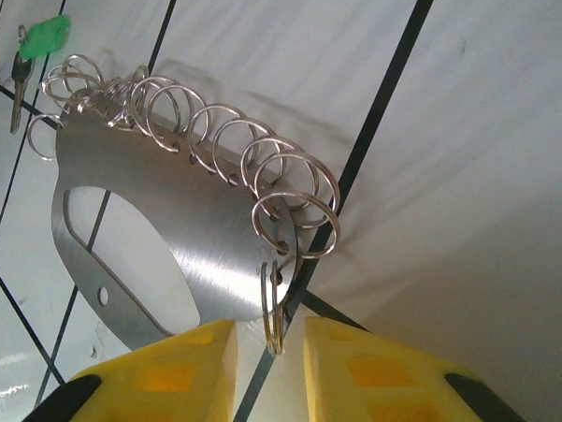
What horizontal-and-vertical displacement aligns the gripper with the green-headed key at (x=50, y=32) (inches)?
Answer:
Jog 4.7 in left and 2.6 in up.
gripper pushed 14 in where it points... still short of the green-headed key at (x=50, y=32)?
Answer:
no
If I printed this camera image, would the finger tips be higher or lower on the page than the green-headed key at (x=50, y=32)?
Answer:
In the camera image, the finger tips appear lower than the green-headed key at (x=50, y=32).
